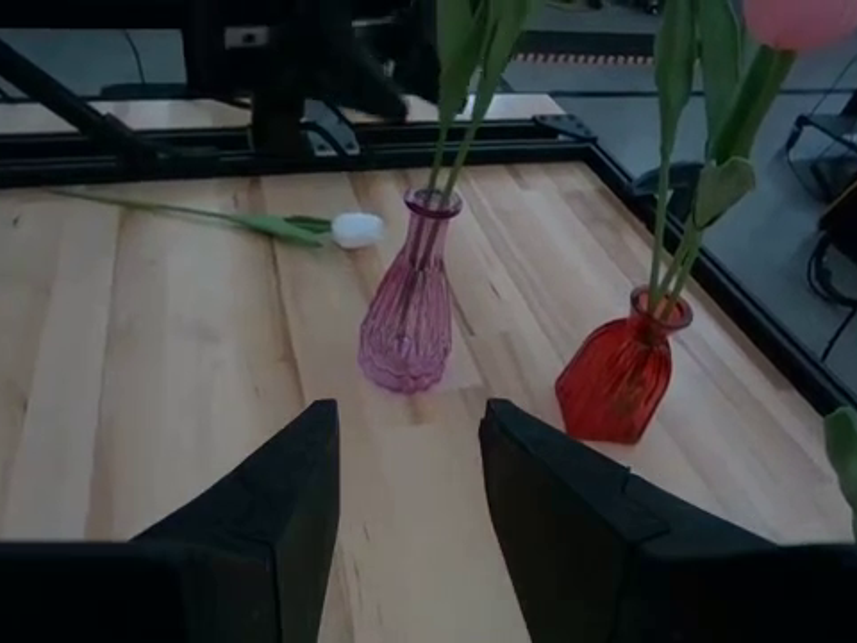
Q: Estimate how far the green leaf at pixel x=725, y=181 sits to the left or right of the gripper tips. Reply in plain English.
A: To be in line with the green leaf at pixel x=725, y=181, the fingertips should slide 0.130 meters to the right.
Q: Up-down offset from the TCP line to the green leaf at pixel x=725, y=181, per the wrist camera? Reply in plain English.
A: For the arm to point straight at the green leaf at pixel x=725, y=181, its up/down shift in the gripper's own frame is 0.029 meters up.
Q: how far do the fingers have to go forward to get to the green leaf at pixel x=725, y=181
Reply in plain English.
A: For the fingertips to be even with the green leaf at pixel x=725, y=181, the arm must advance 0.132 meters.
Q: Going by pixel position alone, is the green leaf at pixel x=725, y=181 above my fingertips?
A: Yes.
